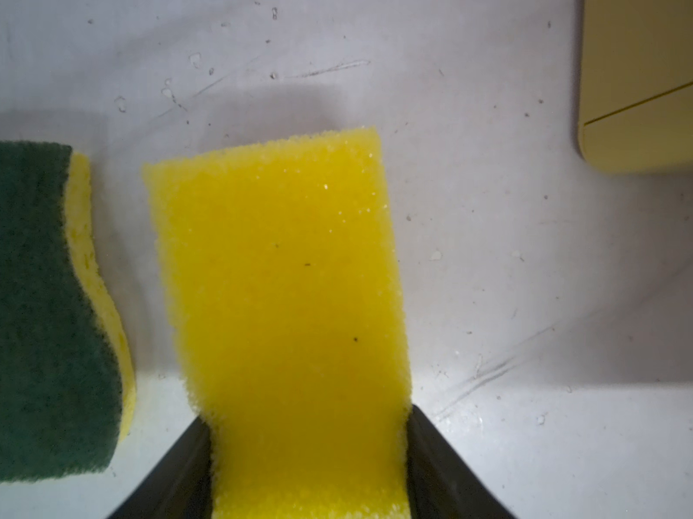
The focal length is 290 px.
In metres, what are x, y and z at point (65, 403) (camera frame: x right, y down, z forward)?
(-0.099, 0.048, 0.092)

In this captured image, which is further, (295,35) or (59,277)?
(295,35)

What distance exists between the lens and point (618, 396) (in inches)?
5.63

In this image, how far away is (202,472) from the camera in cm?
7.5

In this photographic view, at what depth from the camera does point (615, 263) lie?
0.136 meters

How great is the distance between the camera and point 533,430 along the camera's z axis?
140 millimetres

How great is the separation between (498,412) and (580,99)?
125 mm

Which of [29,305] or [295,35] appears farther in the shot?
[295,35]

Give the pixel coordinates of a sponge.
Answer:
[281,270]

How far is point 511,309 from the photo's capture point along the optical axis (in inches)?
5.23

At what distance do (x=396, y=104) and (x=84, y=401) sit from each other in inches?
6.13

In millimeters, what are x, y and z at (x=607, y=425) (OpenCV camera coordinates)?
(113, 68, 144)

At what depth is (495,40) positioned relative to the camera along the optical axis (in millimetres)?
122

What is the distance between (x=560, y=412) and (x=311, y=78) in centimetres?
17.0

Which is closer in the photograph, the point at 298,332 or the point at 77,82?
the point at 298,332

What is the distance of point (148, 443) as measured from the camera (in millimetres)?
117

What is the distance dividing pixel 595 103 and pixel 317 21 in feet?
0.357

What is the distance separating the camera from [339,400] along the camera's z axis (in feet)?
0.274
